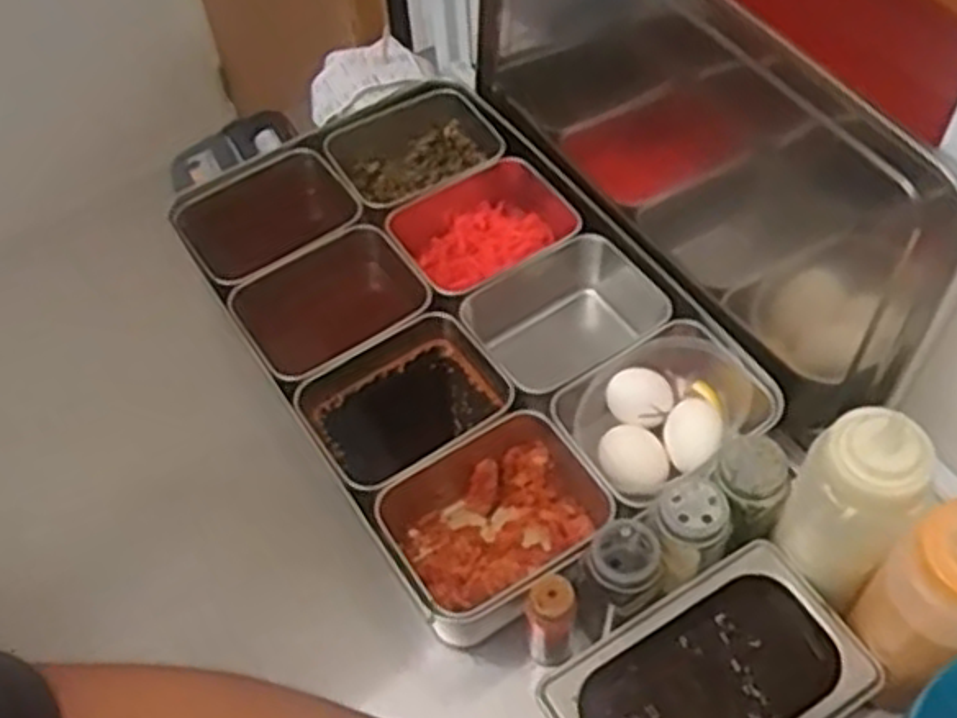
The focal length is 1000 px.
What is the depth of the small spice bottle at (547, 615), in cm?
60.1
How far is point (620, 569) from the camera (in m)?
0.57
